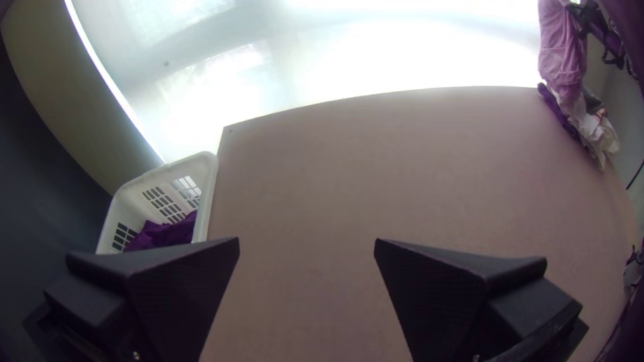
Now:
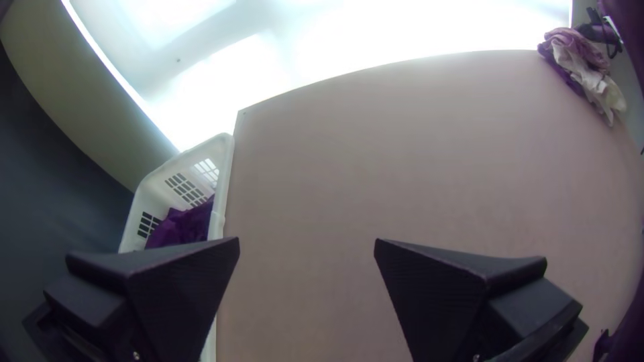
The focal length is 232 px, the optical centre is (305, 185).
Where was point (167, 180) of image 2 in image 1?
[144, 192]
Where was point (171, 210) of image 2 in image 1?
[147, 223]
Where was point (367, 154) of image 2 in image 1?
[362, 194]
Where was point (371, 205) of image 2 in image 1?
[363, 252]
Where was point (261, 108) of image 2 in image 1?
[250, 127]
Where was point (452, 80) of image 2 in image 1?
[452, 116]
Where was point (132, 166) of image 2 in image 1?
[111, 168]
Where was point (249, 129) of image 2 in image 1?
[235, 147]
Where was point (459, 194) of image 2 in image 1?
[453, 245]
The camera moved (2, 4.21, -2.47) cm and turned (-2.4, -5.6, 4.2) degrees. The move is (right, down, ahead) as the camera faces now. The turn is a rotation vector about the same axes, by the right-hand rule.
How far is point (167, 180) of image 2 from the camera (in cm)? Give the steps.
In image 1: (144, 192)
Lens distortion: too large to triangulate
Depth ≈ 60.1 cm
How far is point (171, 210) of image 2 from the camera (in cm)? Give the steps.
In image 1: (147, 223)
Lens distortion: too large to triangulate
Depth ≈ 65.1 cm
